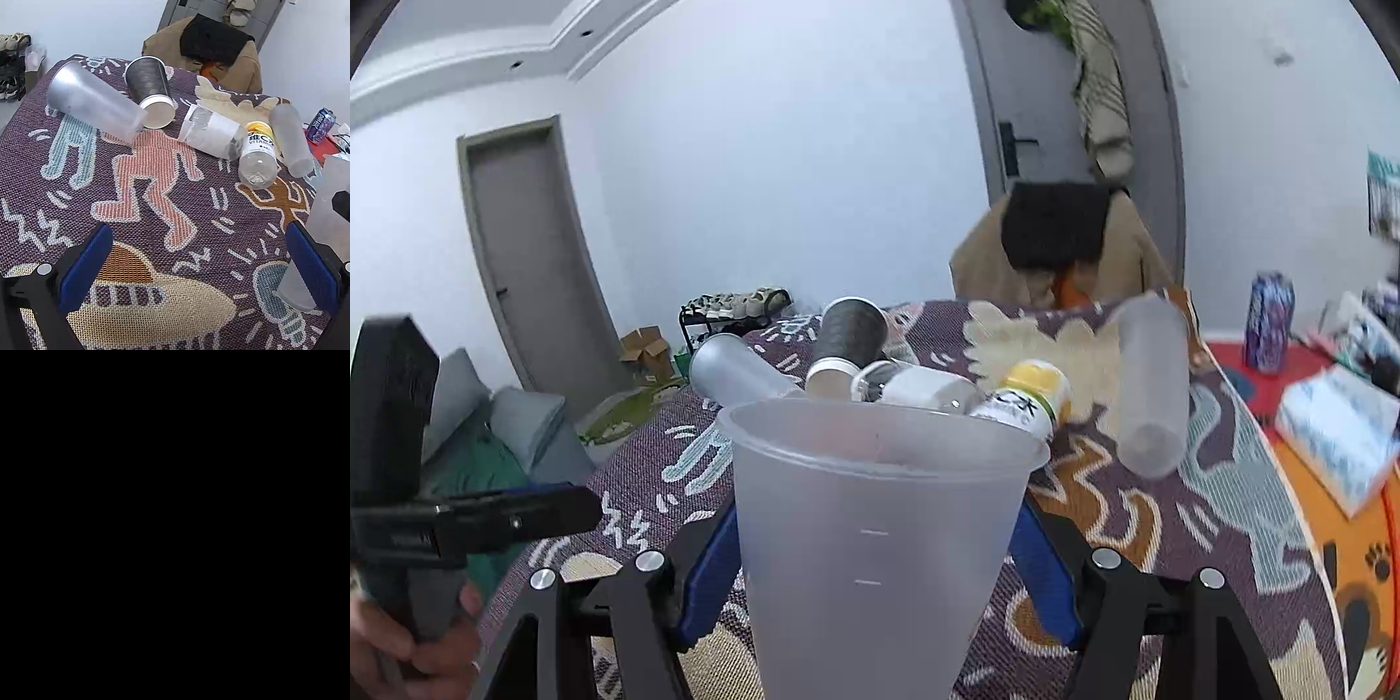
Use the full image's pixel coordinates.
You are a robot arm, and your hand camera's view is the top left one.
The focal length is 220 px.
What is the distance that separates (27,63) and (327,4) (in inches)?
86.07

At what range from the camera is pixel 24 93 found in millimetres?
1376

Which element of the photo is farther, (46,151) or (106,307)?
(46,151)

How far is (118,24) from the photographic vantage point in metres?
1.298

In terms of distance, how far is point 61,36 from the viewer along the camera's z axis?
1257 millimetres

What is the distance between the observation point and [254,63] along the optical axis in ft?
2.639

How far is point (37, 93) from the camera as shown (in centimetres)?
31.0

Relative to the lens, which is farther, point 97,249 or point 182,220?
point 182,220

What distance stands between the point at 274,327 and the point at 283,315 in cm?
2.0

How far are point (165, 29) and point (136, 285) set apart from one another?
3.449ft

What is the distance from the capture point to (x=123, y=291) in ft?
0.596

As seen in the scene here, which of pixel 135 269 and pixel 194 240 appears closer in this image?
pixel 135 269

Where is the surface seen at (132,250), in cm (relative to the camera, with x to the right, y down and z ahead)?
(-4.5, 7.8, 21.5)

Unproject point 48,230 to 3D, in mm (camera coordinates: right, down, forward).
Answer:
(-134, 59, 195)

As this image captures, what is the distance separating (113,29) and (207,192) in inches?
62.63

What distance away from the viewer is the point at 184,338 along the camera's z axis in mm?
163

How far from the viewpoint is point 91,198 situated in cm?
24.1
